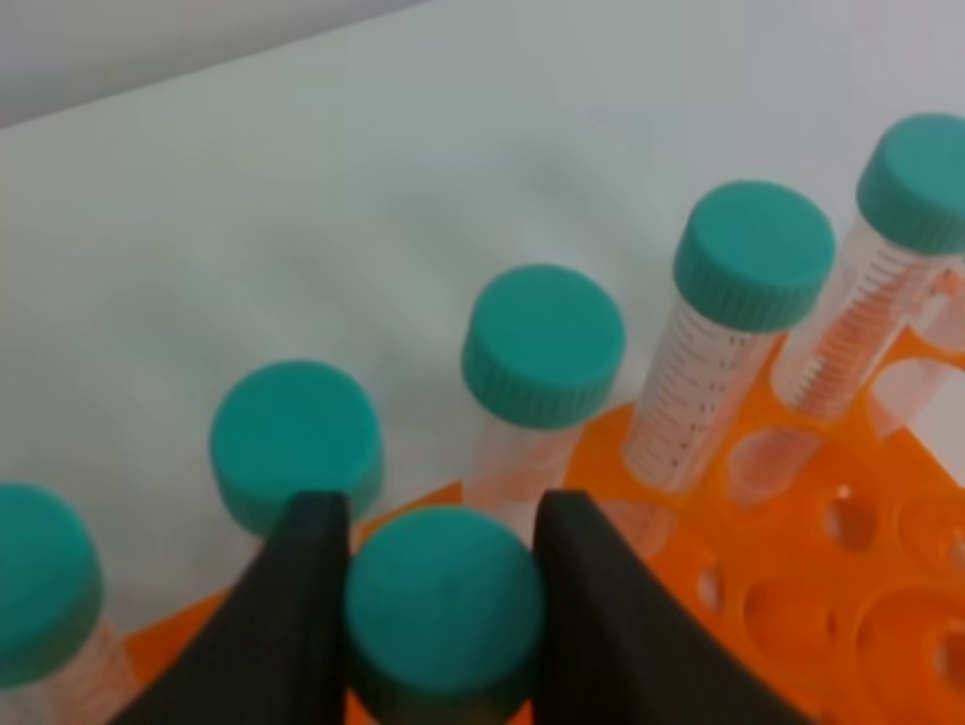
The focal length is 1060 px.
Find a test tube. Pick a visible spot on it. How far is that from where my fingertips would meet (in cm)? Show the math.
Where the fingertips would meet: pixel (442, 569), depth ≈ 12.4 cm
Test tube: pixel (443, 610), depth ≈ 10.3 cm
Ahead = object depth − fingertip depth = 10.3 − 12.4 = -2.1 cm
Right of the fingertips ≈ -0.1 cm
Down from the fingertips ≈ -0.1 cm
Distance = √(ahead² + right² + down²) = √((-2.1)² + (-0.1)² + (-0.1)²) = 2.1 cm
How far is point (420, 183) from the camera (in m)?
0.31
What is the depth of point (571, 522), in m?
0.11
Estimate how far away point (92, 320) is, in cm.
27.8
